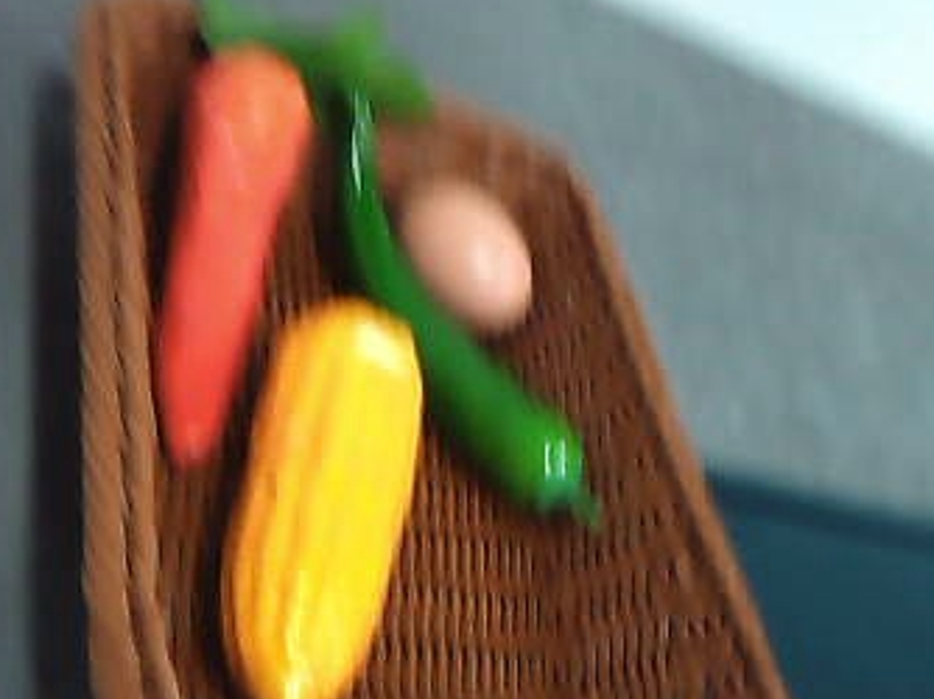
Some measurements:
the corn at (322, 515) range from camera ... 32.5 cm
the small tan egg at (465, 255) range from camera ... 45.0 cm
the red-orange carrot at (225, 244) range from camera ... 37.4 cm
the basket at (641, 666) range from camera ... 38.9 cm
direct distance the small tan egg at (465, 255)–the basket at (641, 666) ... 16.2 cm
